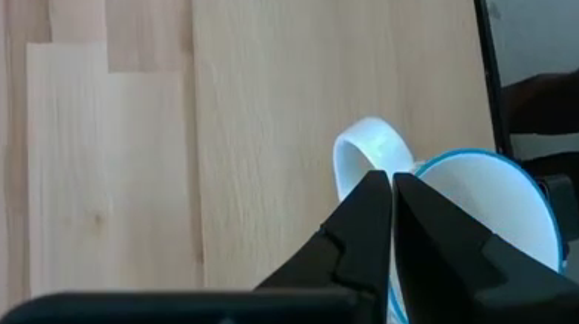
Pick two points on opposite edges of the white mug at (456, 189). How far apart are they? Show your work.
True size ≈ 10.4 cm
Edge pixels: (334, 149), (556, 222)
Apparent size = √((556 - 334)² + (222 - 149)²) = 234 px
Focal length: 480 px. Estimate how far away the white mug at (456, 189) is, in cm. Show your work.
Distance = focal length · true size / apparent size = 480 · 10.4 / 234 = 21.3 cm
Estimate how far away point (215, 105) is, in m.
0.274
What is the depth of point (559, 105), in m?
1.048
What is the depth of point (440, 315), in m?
0.069
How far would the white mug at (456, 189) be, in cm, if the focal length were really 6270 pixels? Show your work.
Distance = focal length · true size / apparent size = 6270 · 10.4 / 234 = 278.7 cm
